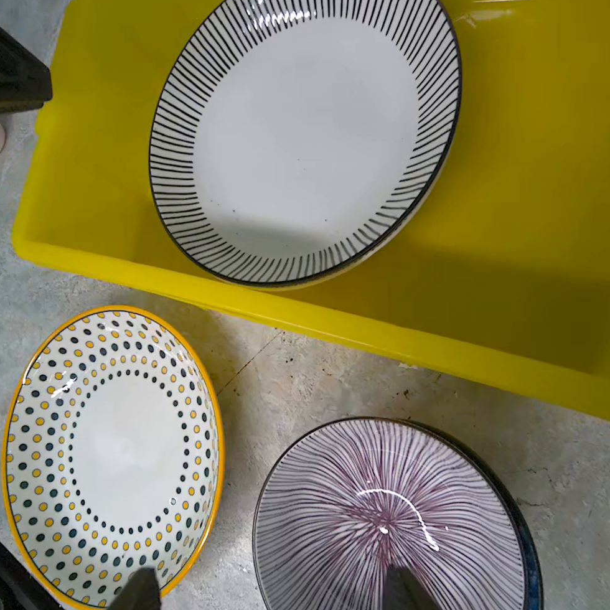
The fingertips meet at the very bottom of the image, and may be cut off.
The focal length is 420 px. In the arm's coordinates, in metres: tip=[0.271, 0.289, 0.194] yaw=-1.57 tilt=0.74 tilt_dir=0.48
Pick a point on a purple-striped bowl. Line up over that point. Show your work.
Purple-striped bowl: pixel (384, 538)
Where the gripper would land: (367, 496)
Gap right in the picture ≈ 0.007 m
Gap up in the picture ≈ -0.020 m
Picture right, in the arm's axes = (cos(yaw), sin(yaw)) = (cos(-1.57), sin(-1.57)) = (0.001, -1.000)
Picture up, in the arm's axes = (-sin(yaw), cos(yaw)) = (1.000, 0.001)
Move = gap right · picture right + gap up · picture up = 0.007 · (0.001, -1.000) + (-0.020) · (1.000, 0.001) = (-0.020, -0.007) m
New position = tip + move = (0.271, 0.289) + (-0.020, -0.007) = (0.251, 0.282) m
Length of the move = √((-0.020)² + (-0.007)²) = 0.021 m
Lined up to begin with (within 0.02 m)? 0.021 ≥ 0.02, so no
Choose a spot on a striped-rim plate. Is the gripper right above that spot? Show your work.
Striped-rim plate: pixel (303, 124)
Where the gripper would land: (367, 496)
Gap right in the picture ≈ -0.037 m
Gap up in the picture ≈ 0.225 m
Picture right, in the arm's axes = (cos(yaw), sin(yaw)) = (cos(-1.57), sin(-1.57)) = (0.001, -1.000)
Picture up, in the arm's axes = (-sin(yaw), cos(yaw)) = (1.000, 0.001)
Move = gap right · picture right + gap up · picture up = -0.037 · (0.001, -1.000) + 0.225 · (1.000, 0.001) = (0.225, 0.037) m
New position = tip + move = (0.271, 0.289) + (0.225, 0.037) = (0.496, 0.326) m
Length of the move = √(0.225² + 0.037²) = 0.228 m
Lined up (within 0.02 m)? 0.228 ≥ 0.02, so no
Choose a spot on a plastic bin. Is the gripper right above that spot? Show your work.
Plastic bin: pixel (365, 342)
Where the gripper would land: (367, 496)
Gap right in the picture ≈ 0.010 m
Gap up in the picture ≈ 0.068 m
Picture right, in the arm's axes = (cos(yaw), sin(yaw)) = (cos(-1.57), sin(-1.57)) = (0.001, -1.000)
Picture up, in the arm's axes = (-sin(yaw), cos(yaw)) = (1.000, 0.001)
Move = gap right · picture right + gap up · picture up = 0.010 · (0.001, -1.000) + 0.068 · (1.000, 0.001) = (0.068, -0.010) m
New position = tip + move = (0.271, 0.289) + (0.068, -0.010) = (0.339, 0.279) m
Length of the move = √(0.068² + (-0.010)²) = 0.069 m
Lined up (within 0.02 m)? 0.069 ≥ 0.02, so no
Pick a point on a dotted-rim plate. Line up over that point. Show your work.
Dotted-rim plate: pixel (113, 460)
Where the gripper would land: (367, 496)
Gap right in the picture ≈ -0.206 m
Gap up in the picture ≈ 0.009 m
Picture right, in the arm's axes = (cos(yaw), sin(yaw)) = (cos(-1.57), sin(-1.57)) = (0.001, -1.000)
Picture up, in the arm's axes = (-sin(yaw), cos(yaw)) = (1.000, 0.001)
Move = gap right · picture right + gap up · picture up = -0.206 · (0.001, -1.000) + 0.009 · (1.000, 0.001) = (0.009, 0.206) m
New position = tip + move = (0.271, 0.289) + (0.009, 0.206) = (0.280, 0.495) m
Length of the move = √(0.009² + 0.206²) = 0.206 m
Lined up to begin with (within 0.02 m)? 0.206 ≥ 0.02, so no
